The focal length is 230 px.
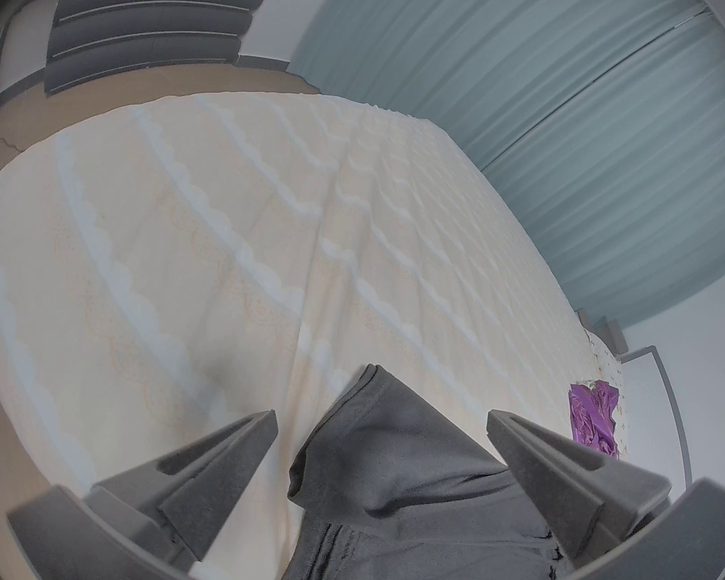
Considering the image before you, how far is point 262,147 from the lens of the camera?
21.0 centimetres

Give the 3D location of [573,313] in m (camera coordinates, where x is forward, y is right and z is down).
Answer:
(1.052, 1.232, 0.122)

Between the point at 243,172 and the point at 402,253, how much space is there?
0.180 meters

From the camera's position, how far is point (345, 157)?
0.290 m

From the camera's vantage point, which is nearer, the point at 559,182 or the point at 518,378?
the point at 518,378

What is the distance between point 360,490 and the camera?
11.6cm

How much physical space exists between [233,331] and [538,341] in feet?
1.802

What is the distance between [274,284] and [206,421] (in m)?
0.094

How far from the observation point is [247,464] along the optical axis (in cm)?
6.5

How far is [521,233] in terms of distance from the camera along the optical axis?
921 millimetres

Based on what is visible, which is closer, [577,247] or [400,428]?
[400,428]

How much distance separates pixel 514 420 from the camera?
0.237 ft

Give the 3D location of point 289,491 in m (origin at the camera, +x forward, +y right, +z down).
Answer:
(0.099, -0.042, 0.110)

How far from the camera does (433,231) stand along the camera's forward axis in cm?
33.6

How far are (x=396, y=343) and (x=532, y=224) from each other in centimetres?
157.9

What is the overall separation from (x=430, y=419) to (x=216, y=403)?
15.5cm

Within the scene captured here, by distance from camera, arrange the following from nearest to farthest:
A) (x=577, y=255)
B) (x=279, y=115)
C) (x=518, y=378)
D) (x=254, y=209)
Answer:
(x=254, y=209)
(x=279, y=115)
(x=518, y=378)
(x=577, y=255)

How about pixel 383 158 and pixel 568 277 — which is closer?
pixel 383 158

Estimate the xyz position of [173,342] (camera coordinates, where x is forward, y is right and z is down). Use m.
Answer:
(0.105, -0.102, 0.027)

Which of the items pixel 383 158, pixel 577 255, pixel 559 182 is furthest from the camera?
pixel 577 255

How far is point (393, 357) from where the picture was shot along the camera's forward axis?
18.5cm

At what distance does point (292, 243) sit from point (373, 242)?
3.58 inches

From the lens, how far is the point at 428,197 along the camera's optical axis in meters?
0.393
